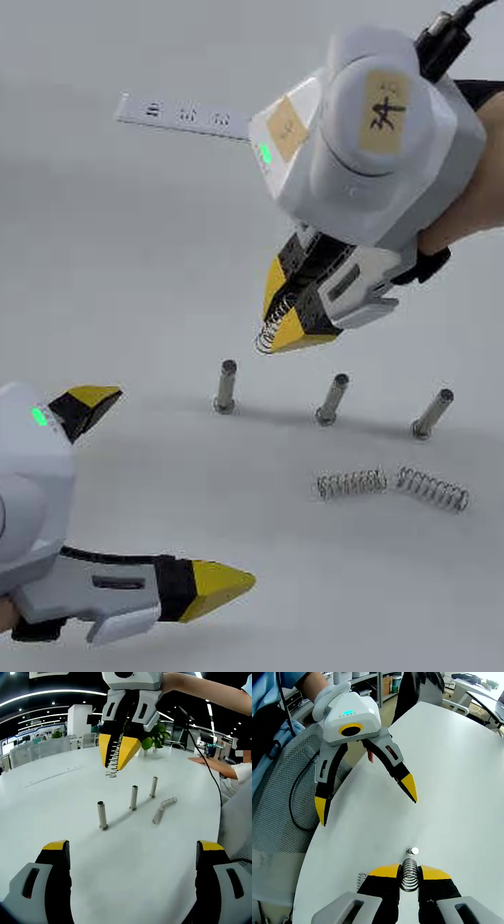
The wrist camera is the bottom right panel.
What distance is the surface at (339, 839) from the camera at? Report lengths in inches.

9.6

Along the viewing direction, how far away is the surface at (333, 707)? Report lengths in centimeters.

10.7

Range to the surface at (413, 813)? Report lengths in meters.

0.247

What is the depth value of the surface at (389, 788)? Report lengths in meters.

0.276

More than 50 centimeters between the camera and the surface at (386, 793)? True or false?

False.

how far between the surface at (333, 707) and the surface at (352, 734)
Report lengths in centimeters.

4.4

